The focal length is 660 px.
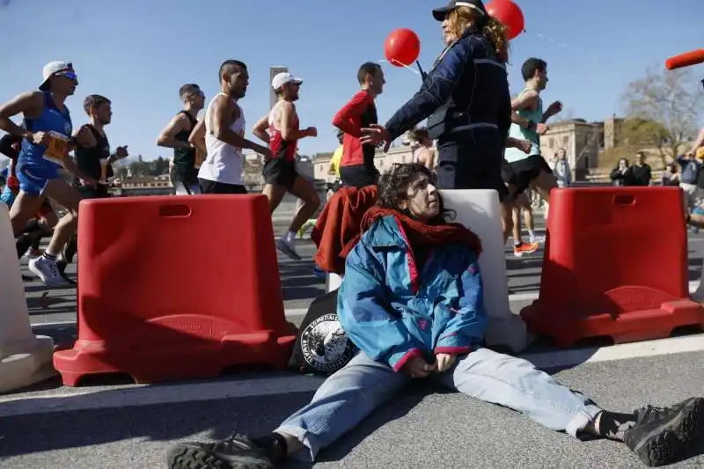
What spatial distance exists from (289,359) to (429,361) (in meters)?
0.77

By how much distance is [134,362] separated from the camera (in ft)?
9.86

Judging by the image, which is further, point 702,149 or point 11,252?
point 702,149

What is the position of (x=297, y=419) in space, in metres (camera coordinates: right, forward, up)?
(-0.19, 2.26, -0.63)

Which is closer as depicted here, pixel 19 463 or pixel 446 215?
pixel 19 463

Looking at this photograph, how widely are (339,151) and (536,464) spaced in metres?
8.90

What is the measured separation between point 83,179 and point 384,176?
189 inches

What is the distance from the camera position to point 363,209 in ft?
11.3

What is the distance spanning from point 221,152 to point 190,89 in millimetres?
1929

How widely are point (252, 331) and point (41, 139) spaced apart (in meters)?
3.55

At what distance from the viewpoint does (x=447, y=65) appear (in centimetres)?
370

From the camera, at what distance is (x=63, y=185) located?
19.4 feet

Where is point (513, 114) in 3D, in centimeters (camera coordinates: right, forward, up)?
(152, 618, 112)

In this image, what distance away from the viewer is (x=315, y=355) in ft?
10.2

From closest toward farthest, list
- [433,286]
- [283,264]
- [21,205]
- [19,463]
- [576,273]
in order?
[19,463] → [433,286] → [576,273] → [21,205] → [283,264]

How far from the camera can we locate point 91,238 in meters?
3.05

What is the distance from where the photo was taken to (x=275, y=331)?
128 inches

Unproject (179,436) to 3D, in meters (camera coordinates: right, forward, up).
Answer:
(-0.62, 2.38, -0.73)

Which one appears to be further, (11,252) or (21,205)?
(21,205)

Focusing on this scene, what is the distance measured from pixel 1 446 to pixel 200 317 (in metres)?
1.04

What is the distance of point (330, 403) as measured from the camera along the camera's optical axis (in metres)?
2.39

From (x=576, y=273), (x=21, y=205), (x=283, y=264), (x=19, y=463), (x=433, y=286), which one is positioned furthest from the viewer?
(x=283, y=264)

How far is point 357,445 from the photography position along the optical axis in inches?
89.5
